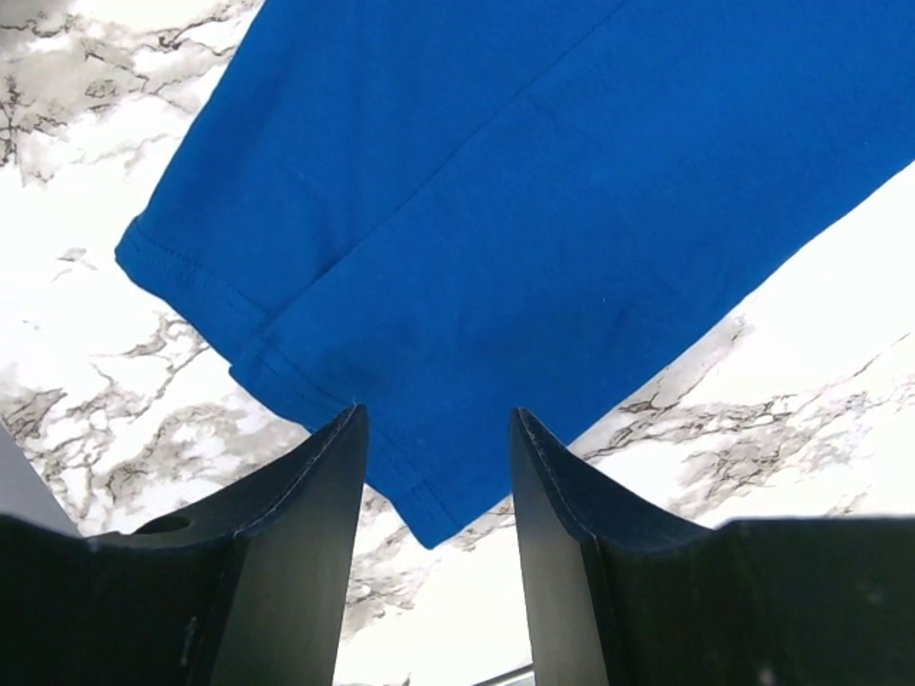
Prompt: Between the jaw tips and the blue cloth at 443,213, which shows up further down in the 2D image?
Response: The jaw tips.

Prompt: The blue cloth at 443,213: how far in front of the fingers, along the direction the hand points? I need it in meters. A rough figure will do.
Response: 0.11m.

